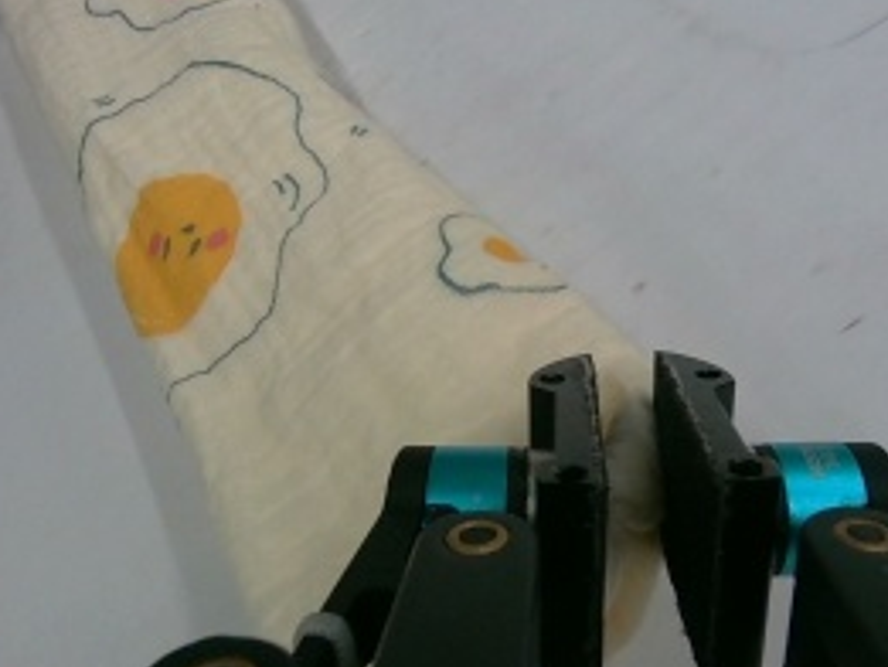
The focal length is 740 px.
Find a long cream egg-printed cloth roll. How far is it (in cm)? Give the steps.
Pixel: (348, 318)
Opposite edges: (162, 375), (500, 231)
Apparent size = √((500 - 162)² + (375 - 231)²) = 367 px
Actual size ≈ 8.3 cm
Distance from the camera = focal length × actual size / apparent size = 740 × 8.3 / 367 = 16.7 cm
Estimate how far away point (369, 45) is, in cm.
20.8
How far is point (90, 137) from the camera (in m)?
0.21
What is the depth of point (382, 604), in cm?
7.2
